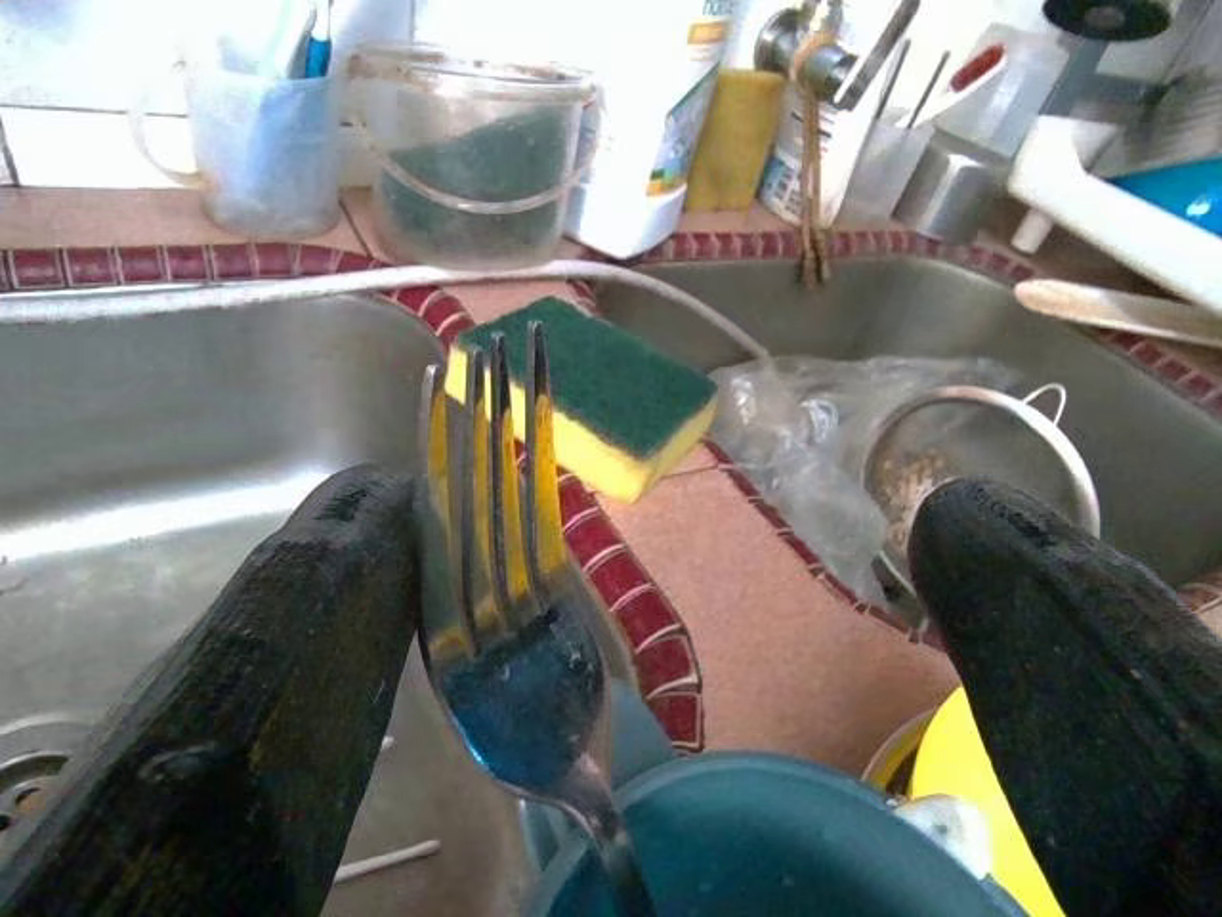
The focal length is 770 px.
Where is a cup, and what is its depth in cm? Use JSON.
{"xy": [264, 132], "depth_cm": 35.8}
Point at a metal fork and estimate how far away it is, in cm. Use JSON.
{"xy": [510, 650], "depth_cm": 9.6}
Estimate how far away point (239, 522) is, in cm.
43.4
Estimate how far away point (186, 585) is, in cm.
40.8
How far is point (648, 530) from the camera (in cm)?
29.4
